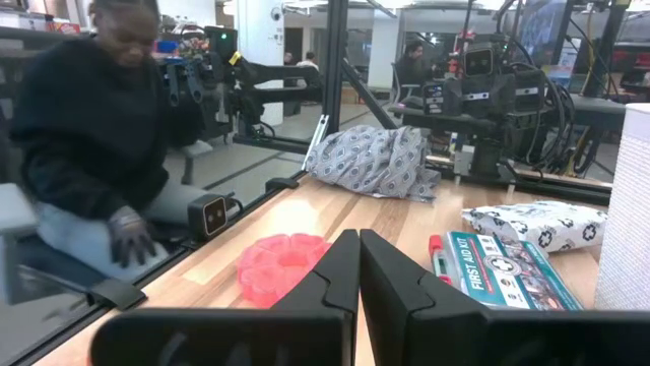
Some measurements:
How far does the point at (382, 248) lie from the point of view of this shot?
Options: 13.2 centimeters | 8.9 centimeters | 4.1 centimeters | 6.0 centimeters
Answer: 8.9 centimeters
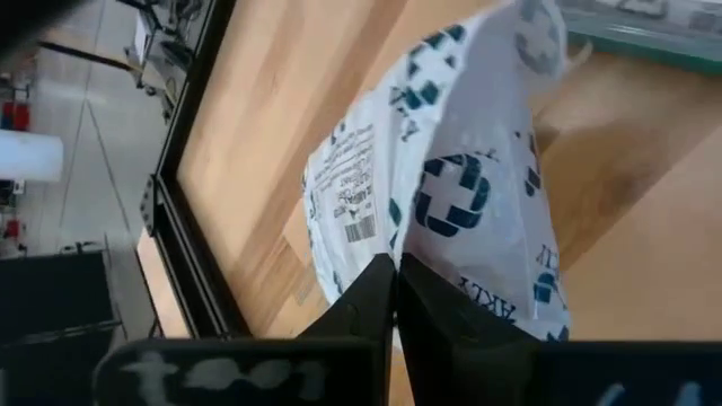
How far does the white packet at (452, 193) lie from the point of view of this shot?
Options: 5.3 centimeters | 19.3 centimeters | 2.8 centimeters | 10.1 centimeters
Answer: 10.1 centimeters
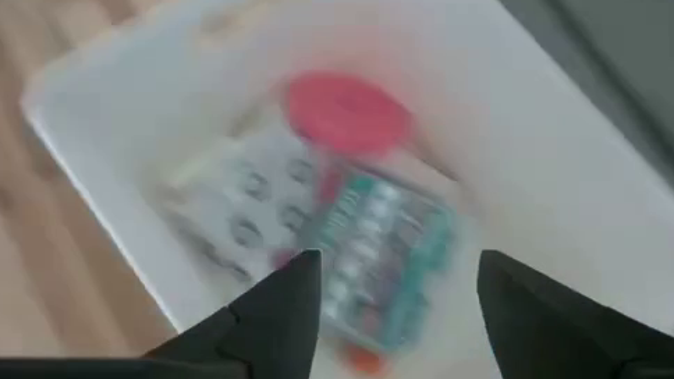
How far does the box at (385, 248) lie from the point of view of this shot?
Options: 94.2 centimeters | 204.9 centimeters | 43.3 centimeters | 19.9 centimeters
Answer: 43.3 centimeters
